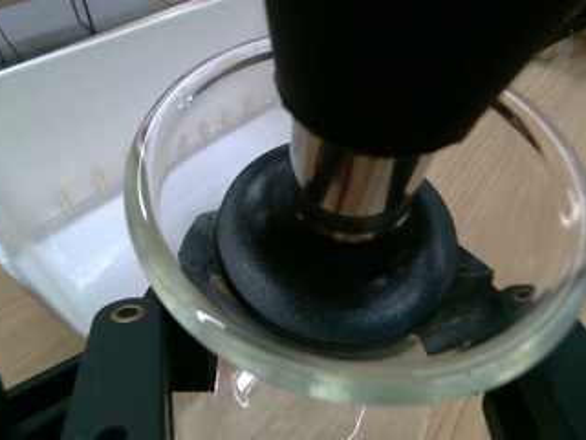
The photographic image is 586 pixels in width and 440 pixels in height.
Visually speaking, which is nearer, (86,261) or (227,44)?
(86,261)

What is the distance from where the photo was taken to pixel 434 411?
182 mm

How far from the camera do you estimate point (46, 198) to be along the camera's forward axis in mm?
228

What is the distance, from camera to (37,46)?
176.0 centimetres

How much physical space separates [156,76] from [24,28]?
2.18 m

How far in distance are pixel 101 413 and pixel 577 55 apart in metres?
0.53

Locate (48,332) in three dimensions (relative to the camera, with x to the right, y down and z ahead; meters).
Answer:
(-0.126, 0.058, 0.196)

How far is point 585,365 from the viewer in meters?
0.06

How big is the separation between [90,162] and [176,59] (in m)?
0.09

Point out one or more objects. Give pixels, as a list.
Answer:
- clear round glass bowl (359, 275)

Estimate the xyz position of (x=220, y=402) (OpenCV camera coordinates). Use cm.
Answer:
(-3.3, 8.1, 17.5)

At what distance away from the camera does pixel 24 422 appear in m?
0.06

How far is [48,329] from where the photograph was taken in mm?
198

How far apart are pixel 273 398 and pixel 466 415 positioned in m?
0.09

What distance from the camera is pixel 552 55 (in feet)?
1.40

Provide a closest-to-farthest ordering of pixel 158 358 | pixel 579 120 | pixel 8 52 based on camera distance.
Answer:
pixel 158 358
pixel 579 120
pixel 8 52

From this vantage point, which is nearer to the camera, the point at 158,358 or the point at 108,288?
the point at 158,358

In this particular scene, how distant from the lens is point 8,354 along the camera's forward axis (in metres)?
0.19
